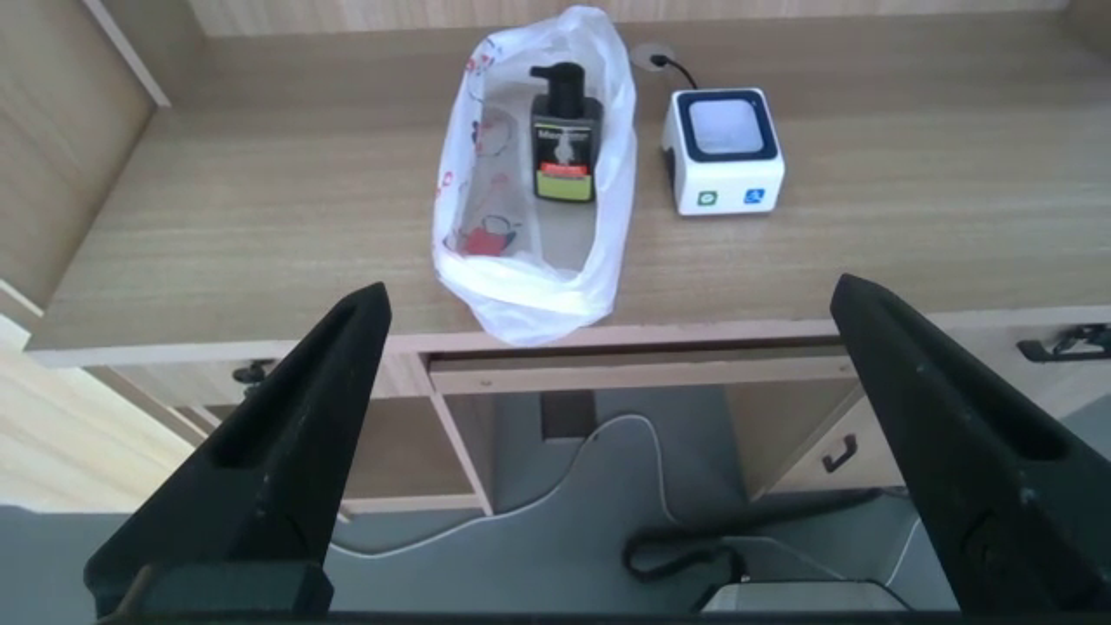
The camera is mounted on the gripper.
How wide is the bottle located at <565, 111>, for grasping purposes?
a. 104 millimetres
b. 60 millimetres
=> b.
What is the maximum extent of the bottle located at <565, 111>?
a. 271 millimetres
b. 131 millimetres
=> b.
